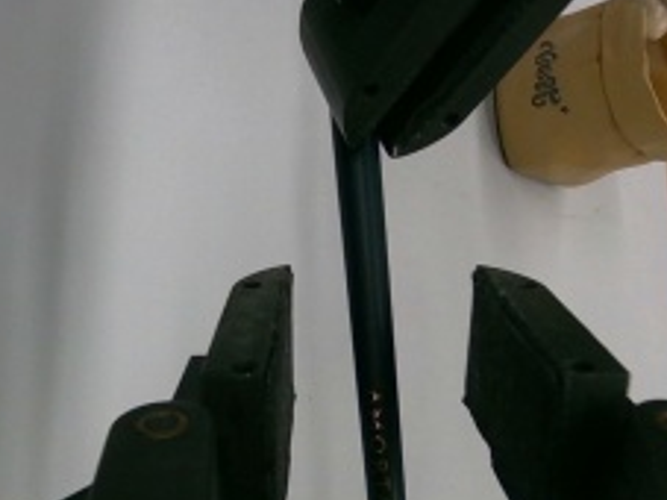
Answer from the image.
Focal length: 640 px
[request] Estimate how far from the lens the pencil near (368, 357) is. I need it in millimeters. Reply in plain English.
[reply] The camera is separated from the pencil near (368, 357) by 102mm.
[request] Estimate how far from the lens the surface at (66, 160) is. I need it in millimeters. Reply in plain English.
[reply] The camera is separated from the surface at (66, 160) by 184mm.
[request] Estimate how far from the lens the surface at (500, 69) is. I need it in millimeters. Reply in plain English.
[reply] The camera is separated from the surface at (500, 69) by 101mm.
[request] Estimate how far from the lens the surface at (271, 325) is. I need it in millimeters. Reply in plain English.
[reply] The camera is separated from the surface at (271, 325) by 84mm.
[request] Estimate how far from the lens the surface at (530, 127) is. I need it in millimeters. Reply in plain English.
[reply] The camera is separated from the surface at (530, 127) by 305mm.
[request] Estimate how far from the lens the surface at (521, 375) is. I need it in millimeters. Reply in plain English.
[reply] The camera is separated from the surface at (521, 375) by 83mm.
